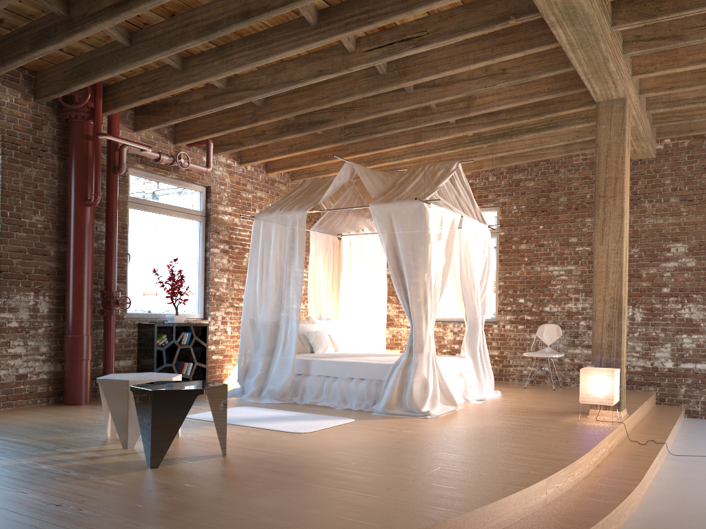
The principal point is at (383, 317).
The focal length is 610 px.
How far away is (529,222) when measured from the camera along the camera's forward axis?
9.02 meters

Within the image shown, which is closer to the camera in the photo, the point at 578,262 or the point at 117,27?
the point at 117,27

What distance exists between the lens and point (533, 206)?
899 centimetres

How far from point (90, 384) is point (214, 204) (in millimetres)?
3010

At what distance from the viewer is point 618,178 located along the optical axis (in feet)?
19.4

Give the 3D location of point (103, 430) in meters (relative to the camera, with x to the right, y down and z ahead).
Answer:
(-2.29, 0.92, 4.97)

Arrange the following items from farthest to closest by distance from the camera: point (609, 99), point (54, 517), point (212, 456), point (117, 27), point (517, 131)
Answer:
point (517, 131) > point (609, 99) > point (117, 27) > point (212, 456) > point (54, 517)

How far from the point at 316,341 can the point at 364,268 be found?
1.51 meters

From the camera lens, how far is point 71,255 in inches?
246

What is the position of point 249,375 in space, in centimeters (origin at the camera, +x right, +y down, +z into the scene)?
(-152, 66, 695)

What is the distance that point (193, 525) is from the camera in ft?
9.02

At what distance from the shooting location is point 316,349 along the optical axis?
738 centimetres

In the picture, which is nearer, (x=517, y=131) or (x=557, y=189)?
(x=517, y=131)

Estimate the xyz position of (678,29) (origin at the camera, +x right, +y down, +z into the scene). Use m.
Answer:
(2.58, -2.52, 5.34)

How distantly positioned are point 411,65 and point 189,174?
343cm

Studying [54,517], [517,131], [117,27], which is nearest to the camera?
[54,517]

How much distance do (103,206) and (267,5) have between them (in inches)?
132

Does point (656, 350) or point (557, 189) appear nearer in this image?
point (656, 350)

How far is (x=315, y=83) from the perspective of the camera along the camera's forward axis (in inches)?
259

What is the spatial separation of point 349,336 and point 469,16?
4426mm

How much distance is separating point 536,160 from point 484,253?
2.45 m

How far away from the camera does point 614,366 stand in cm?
592

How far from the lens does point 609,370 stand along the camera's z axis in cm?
563
